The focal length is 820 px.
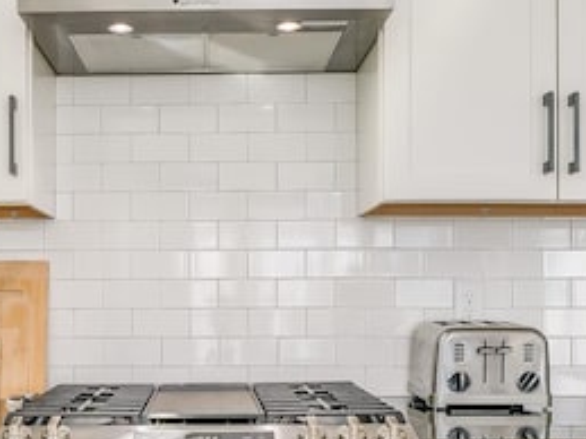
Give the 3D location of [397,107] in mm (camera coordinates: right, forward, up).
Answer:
(238, 2054, 259)

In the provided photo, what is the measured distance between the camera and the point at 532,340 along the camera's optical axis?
6.76ft

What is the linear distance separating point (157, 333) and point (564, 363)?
44.8 inches

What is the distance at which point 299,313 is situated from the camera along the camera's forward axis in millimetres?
2317

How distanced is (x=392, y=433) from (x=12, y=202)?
1047 millimetres

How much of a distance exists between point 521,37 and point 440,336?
2.38 ft

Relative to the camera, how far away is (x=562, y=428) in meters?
1.82

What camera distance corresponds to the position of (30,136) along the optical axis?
1.97 meters

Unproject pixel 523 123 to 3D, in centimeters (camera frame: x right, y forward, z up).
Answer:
(53, 207, 22)

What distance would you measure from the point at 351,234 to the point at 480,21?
63 cm

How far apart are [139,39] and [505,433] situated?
1.24 m

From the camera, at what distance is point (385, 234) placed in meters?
2.37

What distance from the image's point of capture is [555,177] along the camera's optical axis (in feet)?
6.79

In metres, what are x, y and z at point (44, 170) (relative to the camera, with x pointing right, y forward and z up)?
(-0.66, 2.13, 0.13)

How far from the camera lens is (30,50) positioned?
1.98 m

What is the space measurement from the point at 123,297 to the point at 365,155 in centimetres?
76

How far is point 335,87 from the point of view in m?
2.39

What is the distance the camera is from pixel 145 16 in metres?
1.88
